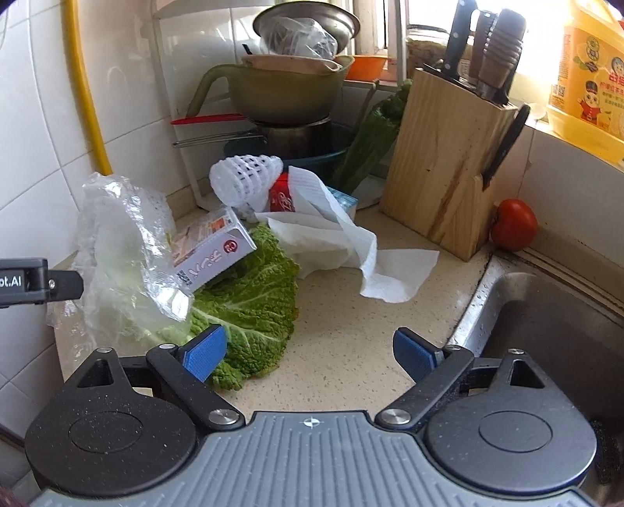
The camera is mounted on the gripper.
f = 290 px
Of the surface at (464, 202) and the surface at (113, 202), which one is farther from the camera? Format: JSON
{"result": "surface at (464, 202)"}

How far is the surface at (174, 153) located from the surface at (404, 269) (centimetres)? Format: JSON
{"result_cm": 38.9}

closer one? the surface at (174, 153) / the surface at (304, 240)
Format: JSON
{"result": "surface at (304, 240)"}

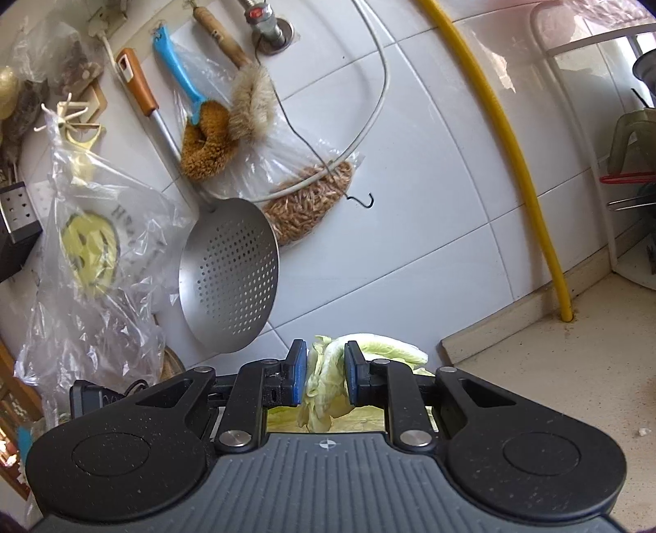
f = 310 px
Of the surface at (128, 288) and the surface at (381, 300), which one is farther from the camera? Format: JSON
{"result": "surface at (381, 300)"}

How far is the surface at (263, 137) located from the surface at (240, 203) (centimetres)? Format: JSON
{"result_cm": 8.1}

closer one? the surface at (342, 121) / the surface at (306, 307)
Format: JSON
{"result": "surface at (342, 121)"}

